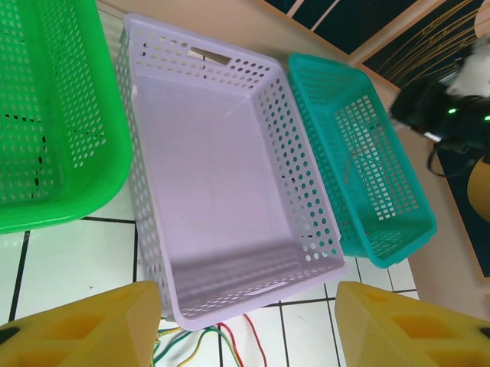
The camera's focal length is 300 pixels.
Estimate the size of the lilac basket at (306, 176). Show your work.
Actual span ≈ 34.1 cm
Edges: (165, 24), (261, 307)
Span in the image = sqrt((261 - 165)^2 + (307 - 24)^2) = 299 px
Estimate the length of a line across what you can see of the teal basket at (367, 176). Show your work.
Actual span ≈ 36.2 cm
Edges: (333, 61), (398, 262)
Span in the image = sqrt((398 - 333)^2 + (262 - 61)^2) = 211 px
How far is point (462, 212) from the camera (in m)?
0.645
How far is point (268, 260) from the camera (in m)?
0.427
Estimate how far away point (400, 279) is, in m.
0.615
